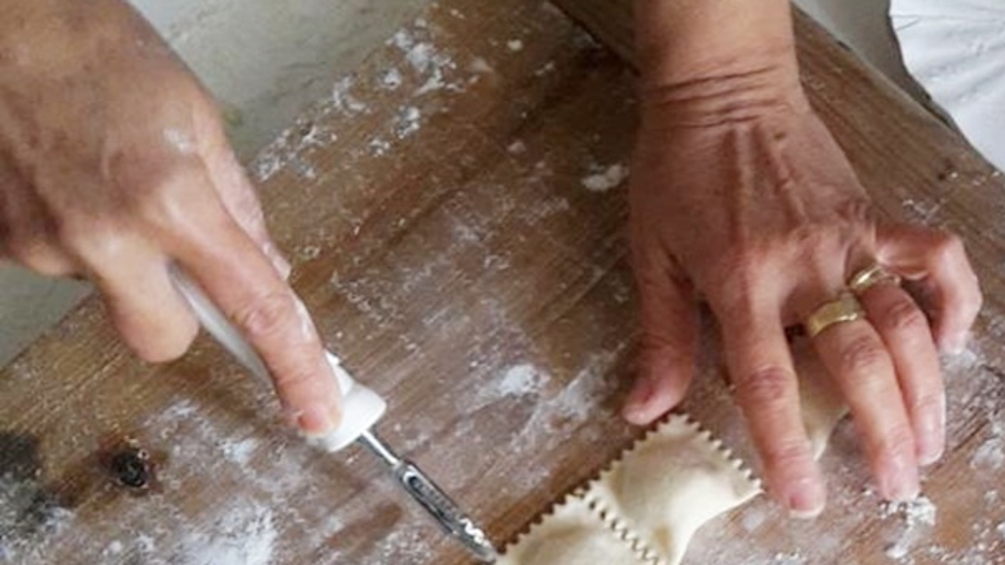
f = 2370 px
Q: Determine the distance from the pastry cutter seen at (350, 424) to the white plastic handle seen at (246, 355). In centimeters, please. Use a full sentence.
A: The white plastic handle seen at (246, 355) lies at a distance from the pastry cutter seen at (350, 424) of about 4.8 centimeters.
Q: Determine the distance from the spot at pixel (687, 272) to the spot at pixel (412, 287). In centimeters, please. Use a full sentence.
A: The spot at pixel (412, 287) lies at a distance from the spot at pixel (687, 272) of about 11.0 centimeters.
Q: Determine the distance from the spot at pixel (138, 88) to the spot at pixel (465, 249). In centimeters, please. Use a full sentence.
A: The spot at pixel (465, 249) lies at a distance from the spot at pixel (138, 88) of about 18.3 centimeters.
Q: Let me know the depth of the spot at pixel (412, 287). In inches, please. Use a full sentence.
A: The spot at pixel (412, 287) sits 36.5 inches from the camera.
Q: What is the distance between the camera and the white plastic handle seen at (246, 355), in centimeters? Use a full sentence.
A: Relative to the camera, the white plastic handle seen at (246, 355) sits at a depth of 80.0 centimeters.
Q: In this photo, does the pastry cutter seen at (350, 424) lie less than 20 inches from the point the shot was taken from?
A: no
